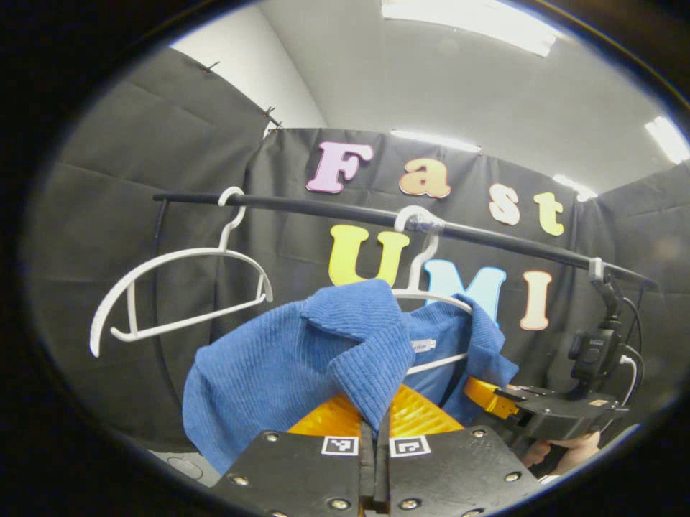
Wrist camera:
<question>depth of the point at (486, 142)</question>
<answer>about 2.193 meters</answer>
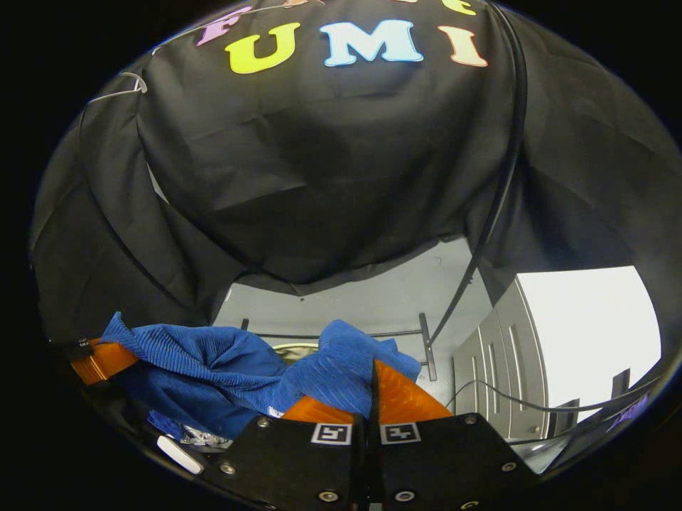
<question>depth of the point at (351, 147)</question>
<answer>about 0.607 meters</answer>
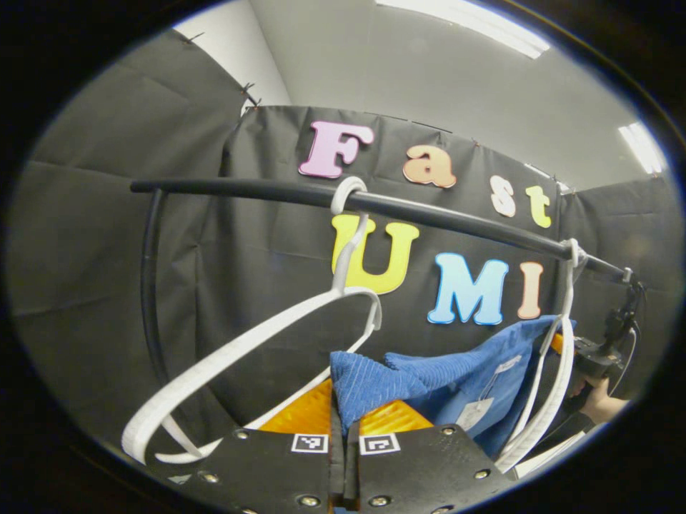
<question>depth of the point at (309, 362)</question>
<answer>about 0.792 meters</answer>
